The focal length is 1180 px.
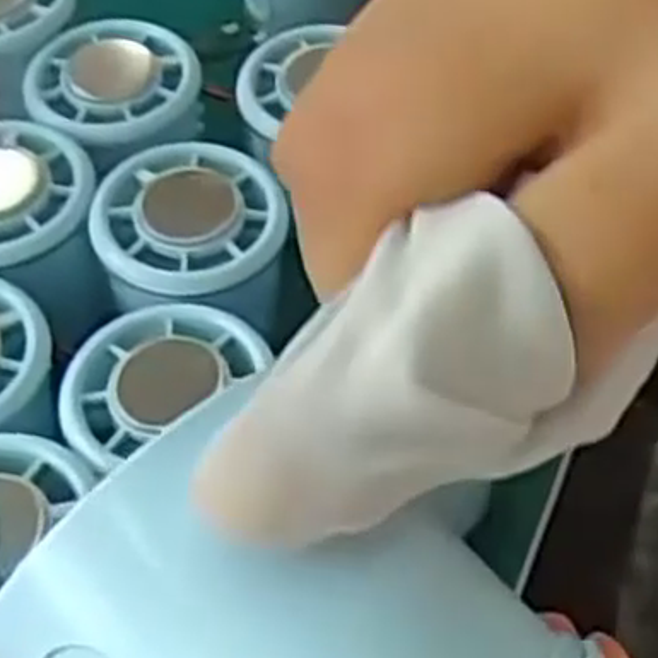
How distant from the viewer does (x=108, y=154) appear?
0.38m

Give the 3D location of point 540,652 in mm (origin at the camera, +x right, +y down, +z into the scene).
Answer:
(25, 37, 138)

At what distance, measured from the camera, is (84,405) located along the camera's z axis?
0.32 metres

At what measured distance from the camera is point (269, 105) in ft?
1.26

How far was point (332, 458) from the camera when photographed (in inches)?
4.89

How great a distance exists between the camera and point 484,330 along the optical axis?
131mm

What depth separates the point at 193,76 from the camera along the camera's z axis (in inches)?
15.70

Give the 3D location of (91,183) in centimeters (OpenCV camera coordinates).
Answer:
(-7.2, -4.5, 36.4)

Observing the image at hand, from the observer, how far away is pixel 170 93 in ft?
1.28

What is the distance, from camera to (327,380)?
12.6 cm

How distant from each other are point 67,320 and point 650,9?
0.798ft

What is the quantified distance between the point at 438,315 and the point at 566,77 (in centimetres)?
4.0

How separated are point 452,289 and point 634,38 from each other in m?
0.04

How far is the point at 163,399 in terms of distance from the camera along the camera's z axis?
31.9 centimetres

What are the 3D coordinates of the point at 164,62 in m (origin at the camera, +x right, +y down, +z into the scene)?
(-0.055, -0.091, 0.399)

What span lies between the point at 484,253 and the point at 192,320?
0.21 m
